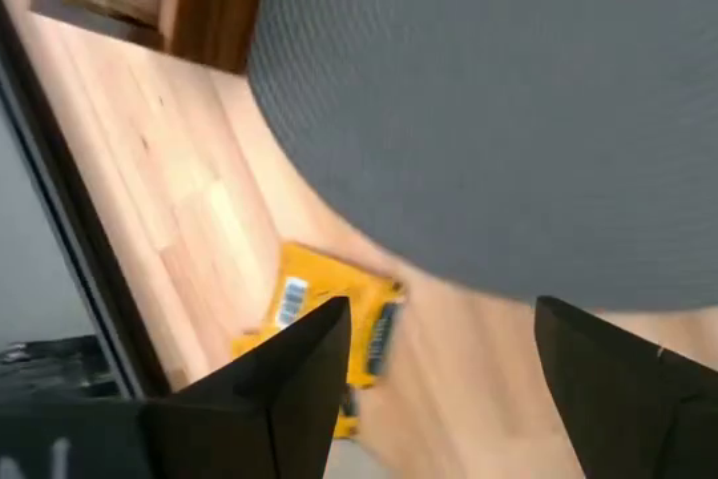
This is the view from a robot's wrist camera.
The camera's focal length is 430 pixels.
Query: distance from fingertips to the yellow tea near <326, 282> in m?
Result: 0.139 metres.
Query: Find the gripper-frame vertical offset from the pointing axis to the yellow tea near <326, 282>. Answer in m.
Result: 0.046 metres down.
